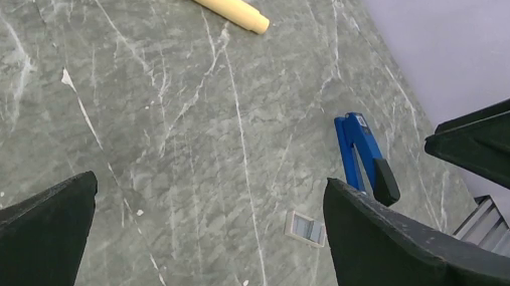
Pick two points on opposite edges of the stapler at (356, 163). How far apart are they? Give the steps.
Real size ≈ 5.7 cm
Edges: (344, 170), (380, 153)
Size in the image = √((380 - 344)² + (170 - 153)²) = 40 px
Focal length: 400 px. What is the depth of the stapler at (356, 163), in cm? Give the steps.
Depth = focal length × real size / size in the image = 400 × 5.7 / 40 = 57.0 cm
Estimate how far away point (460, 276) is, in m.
0.06
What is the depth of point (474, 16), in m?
0.68
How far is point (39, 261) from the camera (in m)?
0.10
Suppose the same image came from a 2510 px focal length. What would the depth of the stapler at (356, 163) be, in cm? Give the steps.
Depth = focal length × real size / size in the image = 2510 × 5.7 / 40 = 357.7 cm
